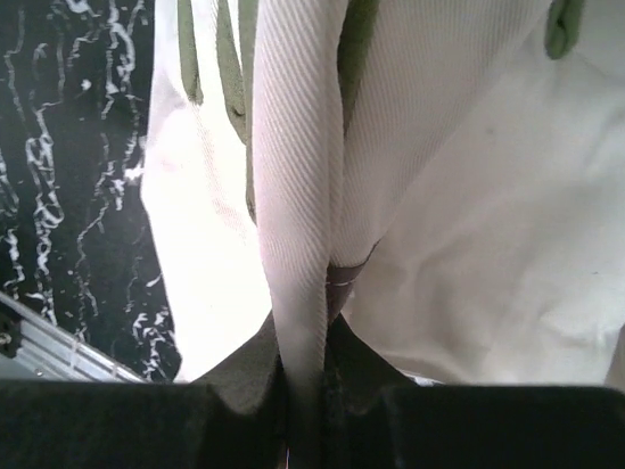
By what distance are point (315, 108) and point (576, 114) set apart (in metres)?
0.134

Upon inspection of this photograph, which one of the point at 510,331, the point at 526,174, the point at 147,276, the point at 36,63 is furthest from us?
the point at 147,276

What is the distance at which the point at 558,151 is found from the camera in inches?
6.74

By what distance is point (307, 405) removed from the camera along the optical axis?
0.291 ft

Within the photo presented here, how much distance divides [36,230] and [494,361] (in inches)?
14.85

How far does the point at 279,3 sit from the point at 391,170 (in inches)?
1.78

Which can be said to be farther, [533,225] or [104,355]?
[104,355]

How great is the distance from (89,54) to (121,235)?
0.134 meters

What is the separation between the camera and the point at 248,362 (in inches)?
3.39

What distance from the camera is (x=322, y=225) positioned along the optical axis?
84mm

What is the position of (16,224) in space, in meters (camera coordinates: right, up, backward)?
(-0.262, 0.008, -0.394)

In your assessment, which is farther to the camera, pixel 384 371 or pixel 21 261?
pixel 21 261

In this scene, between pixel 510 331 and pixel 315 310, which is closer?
pixel 315 310

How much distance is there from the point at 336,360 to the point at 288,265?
0.069 feet

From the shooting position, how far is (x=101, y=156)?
326 mm

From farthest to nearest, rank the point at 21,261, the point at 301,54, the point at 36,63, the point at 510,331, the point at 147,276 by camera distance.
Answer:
1. the point at 21,261
2. the point at 147,276
3. the point at 36,63
4. the point at 510,331
5. the point at 301,54

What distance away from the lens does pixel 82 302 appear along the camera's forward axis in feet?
1.347

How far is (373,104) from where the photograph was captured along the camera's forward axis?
0.090 meters

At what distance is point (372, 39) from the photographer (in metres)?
0.083

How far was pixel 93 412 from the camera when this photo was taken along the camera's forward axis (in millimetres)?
31

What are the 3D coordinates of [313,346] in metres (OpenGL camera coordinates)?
(0.000, -0.023, -0.091)

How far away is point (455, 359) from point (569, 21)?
0.151 m

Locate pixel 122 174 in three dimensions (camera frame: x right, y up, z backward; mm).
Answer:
(-139, 43, -327)
